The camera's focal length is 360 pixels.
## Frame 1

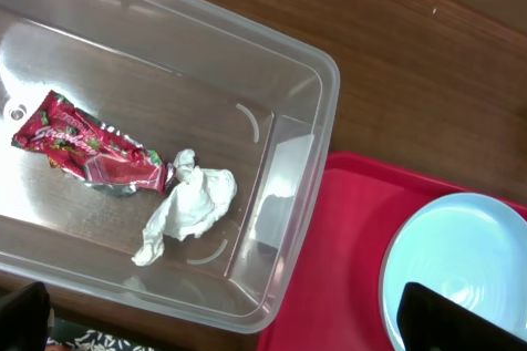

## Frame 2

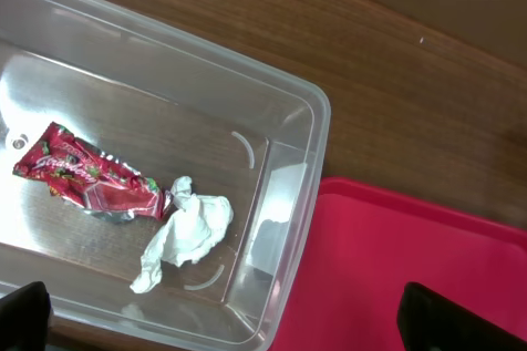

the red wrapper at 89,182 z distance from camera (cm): 28.5
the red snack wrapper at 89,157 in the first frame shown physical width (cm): 4.6
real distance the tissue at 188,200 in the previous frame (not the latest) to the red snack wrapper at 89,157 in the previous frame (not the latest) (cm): 8.3
